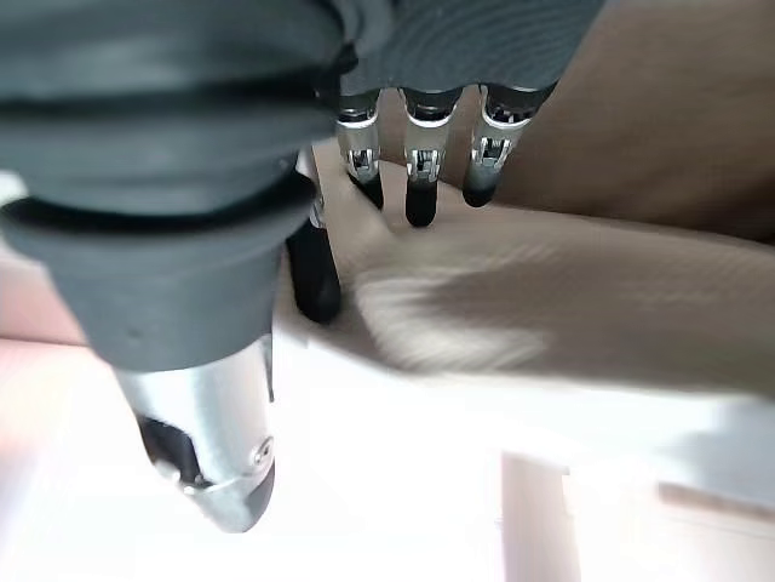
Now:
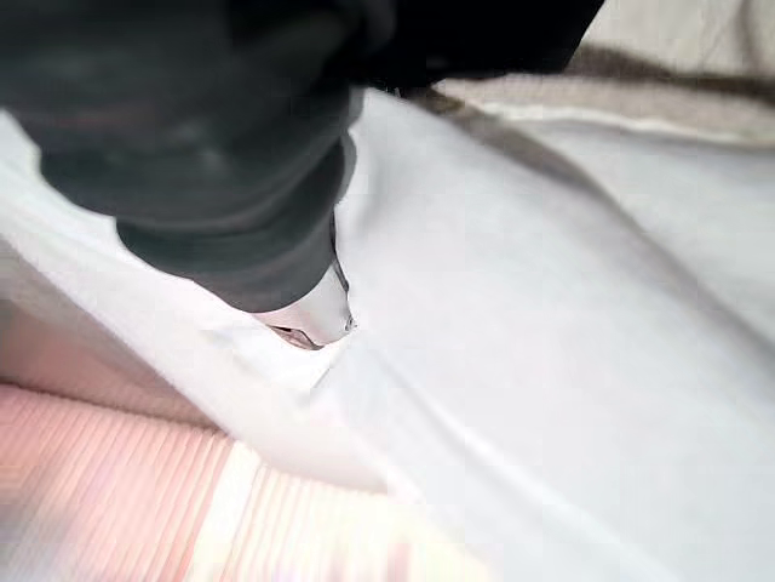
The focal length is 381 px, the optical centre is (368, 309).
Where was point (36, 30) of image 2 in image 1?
on the gripper
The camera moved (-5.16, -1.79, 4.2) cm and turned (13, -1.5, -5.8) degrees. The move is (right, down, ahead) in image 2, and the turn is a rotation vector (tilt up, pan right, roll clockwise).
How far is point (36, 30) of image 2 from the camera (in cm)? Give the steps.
Match in image 1: it moves with the camera, so can't triangulate
Depth ≈ 5.8 cm
